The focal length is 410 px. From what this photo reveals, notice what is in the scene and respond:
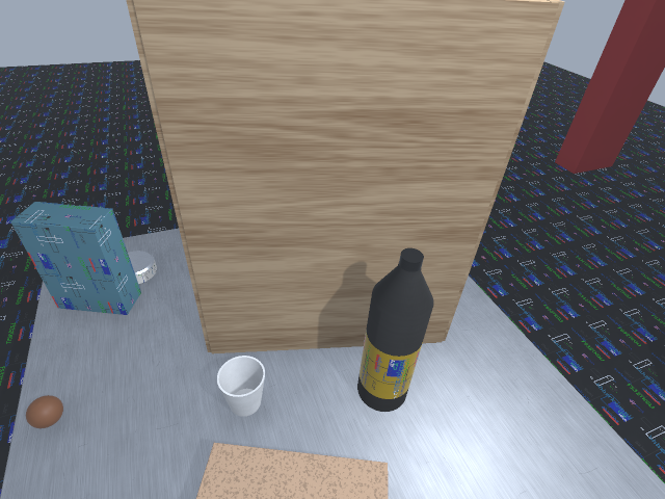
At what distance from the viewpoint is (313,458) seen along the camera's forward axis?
575 mm

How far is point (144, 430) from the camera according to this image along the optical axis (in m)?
0.649

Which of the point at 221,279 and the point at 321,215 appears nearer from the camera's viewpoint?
the point at 321,215

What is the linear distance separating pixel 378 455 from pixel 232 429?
0.776ft

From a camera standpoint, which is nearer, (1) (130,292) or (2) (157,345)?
(2) (157,345)

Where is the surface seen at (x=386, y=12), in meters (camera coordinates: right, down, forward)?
(0.057, -0.252, 0.435)

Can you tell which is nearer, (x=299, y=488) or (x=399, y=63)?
(x=399, y=63)

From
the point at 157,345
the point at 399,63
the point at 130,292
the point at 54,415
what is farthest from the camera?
the point at 130,292

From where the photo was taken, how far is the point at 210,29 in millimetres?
429

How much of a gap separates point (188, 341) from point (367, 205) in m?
0.452

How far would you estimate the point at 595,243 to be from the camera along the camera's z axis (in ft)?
7.364

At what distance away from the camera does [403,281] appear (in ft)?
1.768

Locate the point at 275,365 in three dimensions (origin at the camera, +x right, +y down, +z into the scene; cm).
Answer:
(-10.5, 21.4, 75.5)

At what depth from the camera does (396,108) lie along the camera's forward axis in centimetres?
50.2

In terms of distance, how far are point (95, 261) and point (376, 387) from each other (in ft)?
1.790

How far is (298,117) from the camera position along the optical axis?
0.498m

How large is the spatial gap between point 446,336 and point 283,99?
0.557 metres

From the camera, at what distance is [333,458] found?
0.576 meters

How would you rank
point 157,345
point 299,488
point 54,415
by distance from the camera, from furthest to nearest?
point 157,345
point 54,415
point 299,488

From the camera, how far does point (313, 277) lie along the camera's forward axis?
66.8cm

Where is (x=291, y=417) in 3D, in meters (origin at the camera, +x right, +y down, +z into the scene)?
(-0.068, 0.279, 0.679)

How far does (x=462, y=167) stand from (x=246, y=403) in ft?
1.578

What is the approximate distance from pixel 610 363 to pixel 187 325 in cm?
164.0
